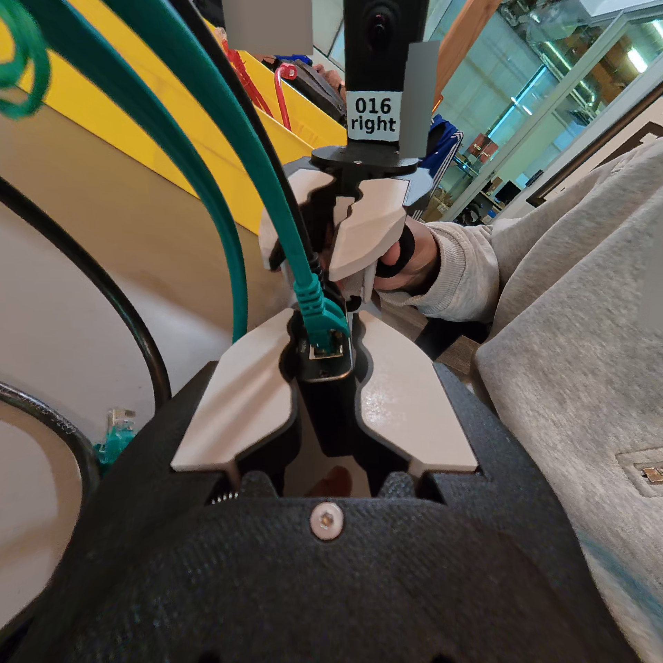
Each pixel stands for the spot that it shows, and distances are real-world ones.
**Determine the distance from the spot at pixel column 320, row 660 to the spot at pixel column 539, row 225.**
358 mm

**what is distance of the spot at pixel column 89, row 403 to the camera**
130 mm

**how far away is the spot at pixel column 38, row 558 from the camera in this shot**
95 mm

